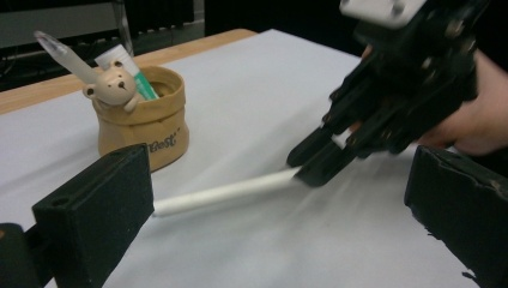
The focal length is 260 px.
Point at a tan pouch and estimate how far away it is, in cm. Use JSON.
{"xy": [153, 126], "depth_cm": 22.0}
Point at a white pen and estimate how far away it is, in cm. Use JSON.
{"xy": [60, 52], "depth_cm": 16.0}
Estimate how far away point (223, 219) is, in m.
0.221
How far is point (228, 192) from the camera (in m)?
0.187
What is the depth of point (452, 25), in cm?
13.9
